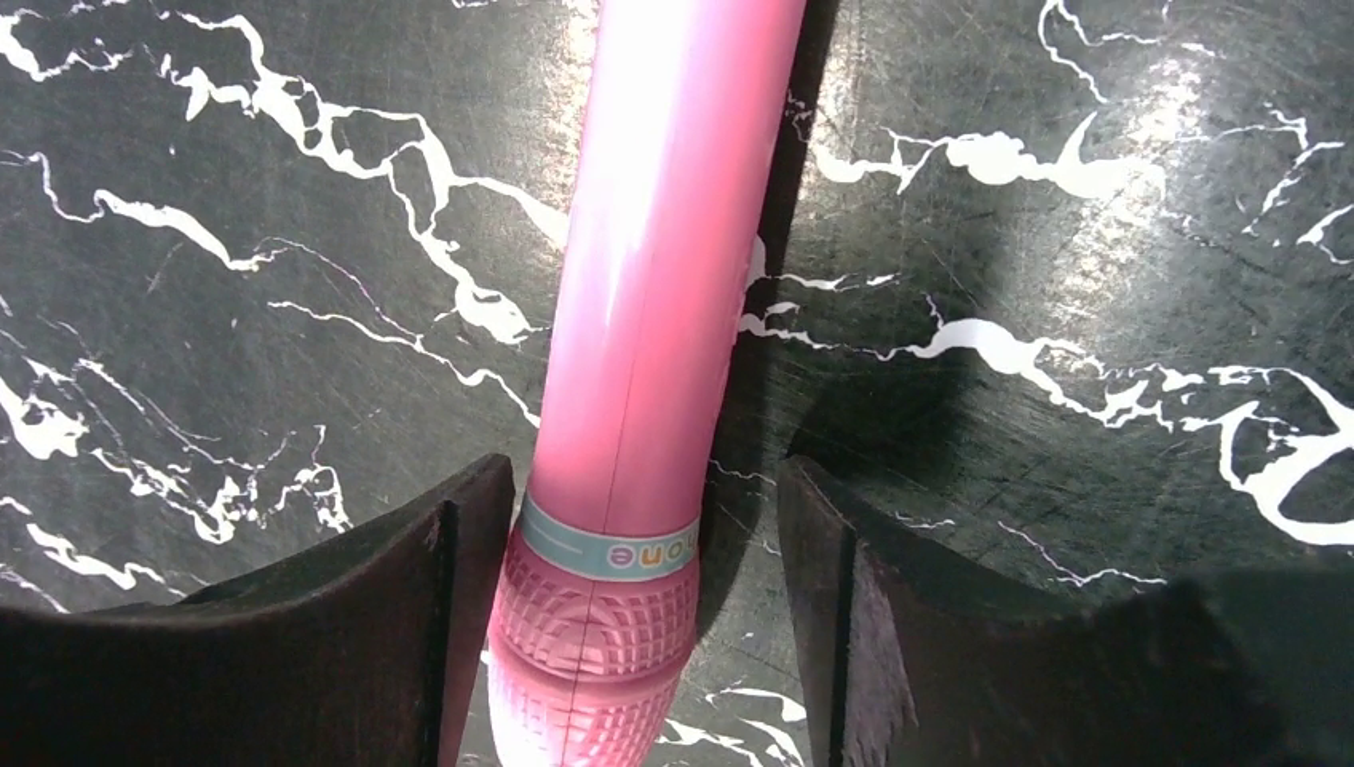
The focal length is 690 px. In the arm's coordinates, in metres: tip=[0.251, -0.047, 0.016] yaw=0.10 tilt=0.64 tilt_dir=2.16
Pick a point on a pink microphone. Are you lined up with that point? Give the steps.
Pink microphone: at (594, 603)
Spot straight below the gripper: (641, 472)
Offset right in the image ≈ 0.000 m
Offset up in the image ≈ -0.015 m
Image right, in the arm's axes = (cos(yaw), sin(yaw)) = (cos(0.10), sin(0.10)) = (0.995, 0.100)
Image up, in the arm's axes = (-sin(yaw), cos(yaw)) = (-0.100, 0.995)
Move = offset right × image right + offset up × image up = 0.000 × (0.995, 0.100) + (-0.015) × (-0.100, 0.995) = (0.002, -0.015) m
New position = tip + move = (0.251, -0.047) + (0.002, -0.015) = (0.253, -0.062) m
Distance to move = √(0.002² + (-0.015)²) = 0.015 m
Lined up (within 0.02 m)? 0.015 < 0.02, so yes
